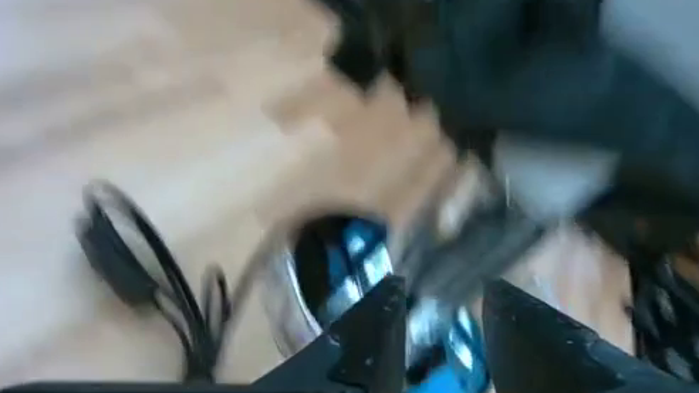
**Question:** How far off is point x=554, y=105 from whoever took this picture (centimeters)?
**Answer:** 10.8

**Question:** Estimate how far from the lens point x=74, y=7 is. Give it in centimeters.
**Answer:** 43.3

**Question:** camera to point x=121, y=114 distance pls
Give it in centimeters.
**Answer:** 37.8

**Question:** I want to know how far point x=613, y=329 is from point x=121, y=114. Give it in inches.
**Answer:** 21.5

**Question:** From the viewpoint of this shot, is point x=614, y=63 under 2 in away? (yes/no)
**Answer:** no

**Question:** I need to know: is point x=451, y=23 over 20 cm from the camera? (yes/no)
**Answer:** no

